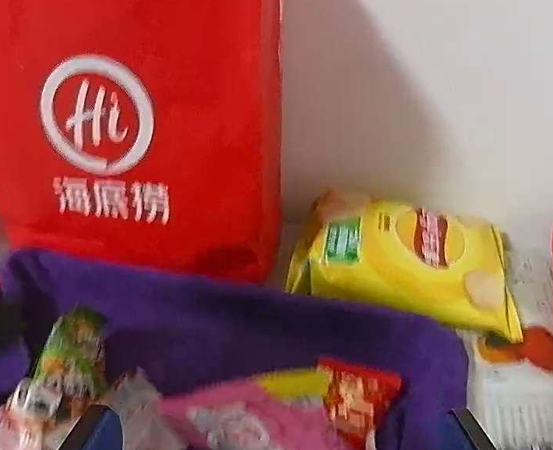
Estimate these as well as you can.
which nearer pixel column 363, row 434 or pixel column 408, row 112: Pixel column 363, row 434.
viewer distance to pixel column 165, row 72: 26.7 centimetres.
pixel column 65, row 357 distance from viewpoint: 26.5 centimetres.
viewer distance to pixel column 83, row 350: 27.6 centimetres.
